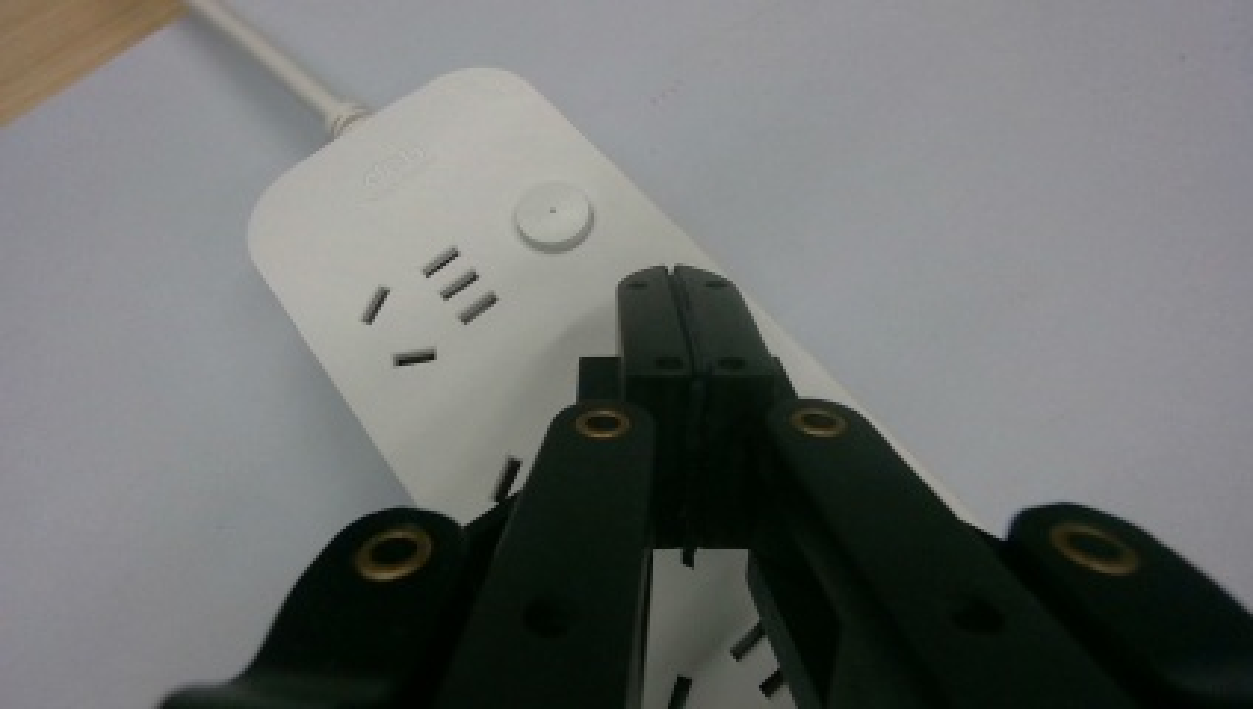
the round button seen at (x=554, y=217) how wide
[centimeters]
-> 1.5 cm.
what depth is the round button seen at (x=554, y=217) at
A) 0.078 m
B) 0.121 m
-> B)
